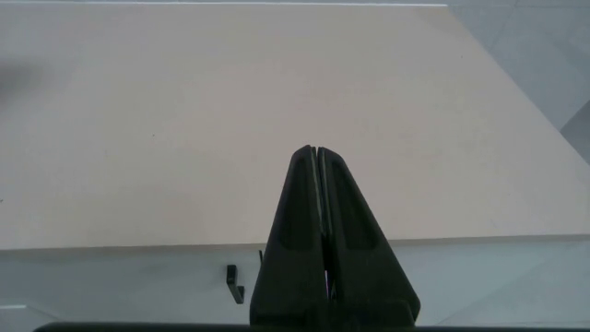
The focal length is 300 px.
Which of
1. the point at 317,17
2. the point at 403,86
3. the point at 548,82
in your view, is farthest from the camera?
the point at 548,82

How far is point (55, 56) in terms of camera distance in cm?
53.3

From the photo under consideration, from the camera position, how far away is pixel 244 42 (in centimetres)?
55.1

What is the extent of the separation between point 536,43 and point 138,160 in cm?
97.9

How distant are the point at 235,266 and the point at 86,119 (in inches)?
11.82

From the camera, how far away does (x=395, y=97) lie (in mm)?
459

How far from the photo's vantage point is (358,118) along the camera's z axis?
1.409 feet

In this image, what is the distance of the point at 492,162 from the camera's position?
38.1 centimetres

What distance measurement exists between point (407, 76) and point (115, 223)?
0.467 meters

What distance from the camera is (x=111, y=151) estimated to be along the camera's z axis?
389 millimetres

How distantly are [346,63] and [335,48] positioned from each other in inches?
1.90

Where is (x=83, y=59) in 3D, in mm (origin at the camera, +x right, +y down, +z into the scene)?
(-367, -183, 525)

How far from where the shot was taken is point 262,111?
1.435ft

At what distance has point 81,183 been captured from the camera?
14.07 inches

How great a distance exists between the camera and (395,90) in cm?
46.9

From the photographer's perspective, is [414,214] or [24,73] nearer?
[414,214]

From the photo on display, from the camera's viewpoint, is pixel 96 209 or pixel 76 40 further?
pixel 76 40

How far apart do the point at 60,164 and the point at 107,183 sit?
7.5 centimetres

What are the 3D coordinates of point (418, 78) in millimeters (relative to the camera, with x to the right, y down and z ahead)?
(207, -139, 490)

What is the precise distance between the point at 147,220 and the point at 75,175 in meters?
0.123

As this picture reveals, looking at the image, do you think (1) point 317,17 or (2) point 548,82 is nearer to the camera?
(1) point 317,17

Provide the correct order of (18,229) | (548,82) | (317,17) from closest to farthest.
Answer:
(18,229) < (317,17) < (548,82)

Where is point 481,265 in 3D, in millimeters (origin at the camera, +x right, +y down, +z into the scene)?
(243, 131, 381)
